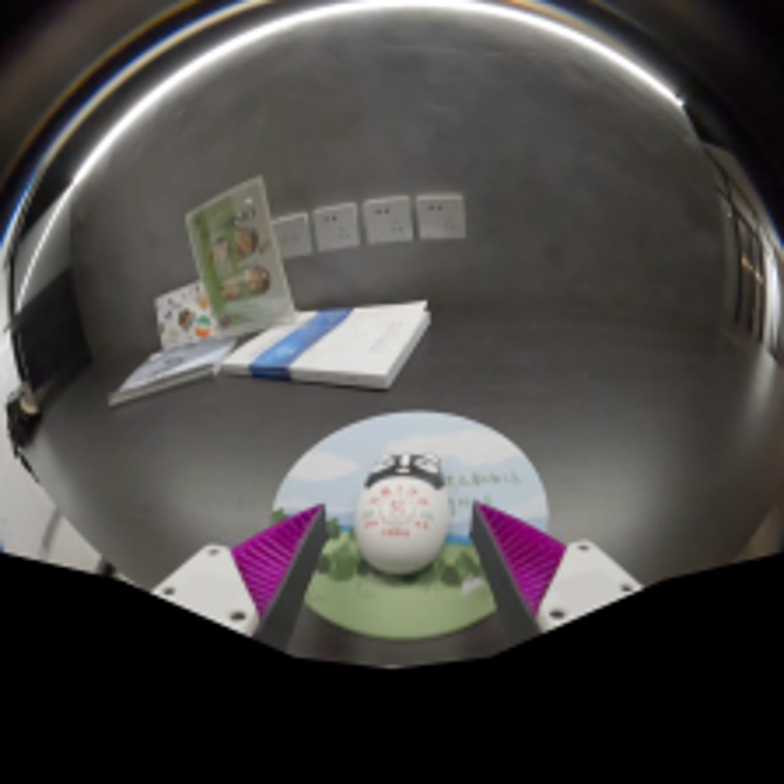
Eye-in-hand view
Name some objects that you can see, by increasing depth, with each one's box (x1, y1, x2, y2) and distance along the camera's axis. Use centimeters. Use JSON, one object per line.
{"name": "white egg-shaped toy", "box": [354, 455, 452, 574], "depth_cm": 17.3}
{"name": "round illustrated mat", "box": [273, 413, 550, 640], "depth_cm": 24.8}
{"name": "white book", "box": [220, 301, 430, 388], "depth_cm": 42.6}
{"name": "white wall socket", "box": [416, 192, 466, 242], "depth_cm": 51.1}
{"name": "white book", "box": [108, 340, 238, 406], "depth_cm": 51.3}
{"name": "white wall socket", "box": [364, 196, 413, 245], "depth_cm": 52.7}
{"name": "green picture card", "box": [186, 178, 294, 336], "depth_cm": 52.7}
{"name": "white wall socket", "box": [312, 203, 360, 252], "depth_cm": 54.0}
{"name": "white wall socket", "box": [273, 214, 312, 259], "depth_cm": 55.0}
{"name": "white patterned card", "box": [154, 280, 220, 350], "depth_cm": 62.6}

